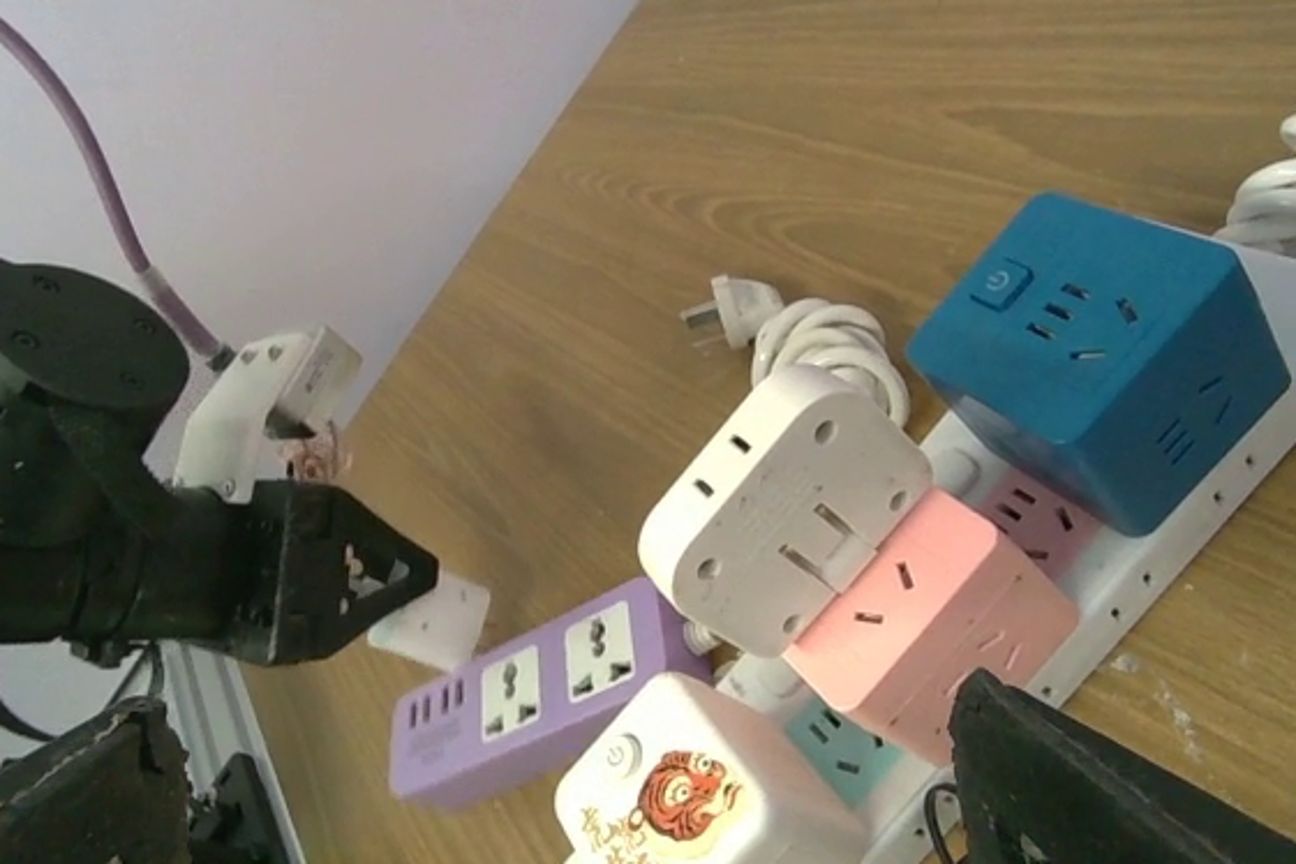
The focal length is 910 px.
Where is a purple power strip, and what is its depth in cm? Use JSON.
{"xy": [525, 708], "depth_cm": 37.3}
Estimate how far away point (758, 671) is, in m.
0.305
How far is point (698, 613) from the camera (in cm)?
20.9
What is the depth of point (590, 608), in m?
0.375
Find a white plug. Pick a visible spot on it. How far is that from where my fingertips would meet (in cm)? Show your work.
Where the fingertips would meet: pixel (571, 744), depth ≈ 9.6 cm
White plug: pixel (807, 477), depth ≈ 20.3 cm
Ahead = object depth − fingertip depth = 20.3 − 9.6 = 10.7 cm
Right of the fingertips ≈ 5.3 cm
Down from the fingertips ≈ -2.3 cm
Total distance = √(ahead² + right² + down²) = √(10.7² + 5.3² + (-2.3)²) = 12.2 cm
